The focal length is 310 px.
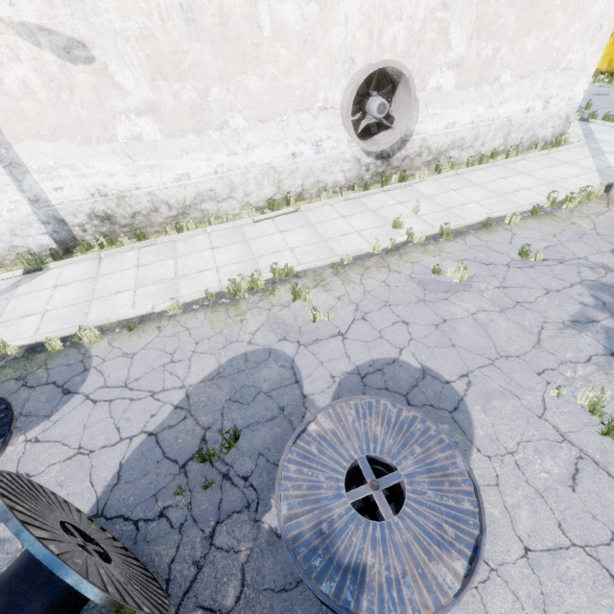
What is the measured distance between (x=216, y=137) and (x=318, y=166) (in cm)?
320

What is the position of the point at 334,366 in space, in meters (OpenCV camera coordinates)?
(0.48, 1.06, 5.41)

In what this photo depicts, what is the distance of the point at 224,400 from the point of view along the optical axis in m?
5.08

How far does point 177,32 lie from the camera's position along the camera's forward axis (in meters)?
6.91

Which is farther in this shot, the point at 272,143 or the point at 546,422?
the point at 272,143

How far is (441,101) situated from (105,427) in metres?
12.5

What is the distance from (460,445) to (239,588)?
3245mm

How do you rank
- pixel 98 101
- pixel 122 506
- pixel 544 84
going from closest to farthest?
pixel 122 506, pixel 98 101, pixel 544 84

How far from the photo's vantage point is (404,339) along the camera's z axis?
575 centimetres

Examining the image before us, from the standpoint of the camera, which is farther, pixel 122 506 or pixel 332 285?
pixel 332 285

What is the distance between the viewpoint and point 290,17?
740 centimetres

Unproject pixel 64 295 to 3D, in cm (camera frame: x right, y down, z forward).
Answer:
(-596, -30, 755)

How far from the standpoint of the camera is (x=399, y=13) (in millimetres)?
8078

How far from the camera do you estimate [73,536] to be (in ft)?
9.50

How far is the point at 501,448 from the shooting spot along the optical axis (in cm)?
421

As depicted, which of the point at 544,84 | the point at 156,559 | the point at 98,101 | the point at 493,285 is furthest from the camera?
the point at 544,84

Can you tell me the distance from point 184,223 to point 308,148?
4.49 metres

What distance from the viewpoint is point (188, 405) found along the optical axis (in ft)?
16.6

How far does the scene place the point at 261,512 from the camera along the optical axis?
388 cm

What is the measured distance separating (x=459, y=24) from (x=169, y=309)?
1109 cm

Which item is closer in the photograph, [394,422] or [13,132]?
[394,422]

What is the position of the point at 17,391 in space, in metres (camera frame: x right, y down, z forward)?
(-5.20, 1.53, 5.52)

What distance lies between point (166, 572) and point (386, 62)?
11181mm
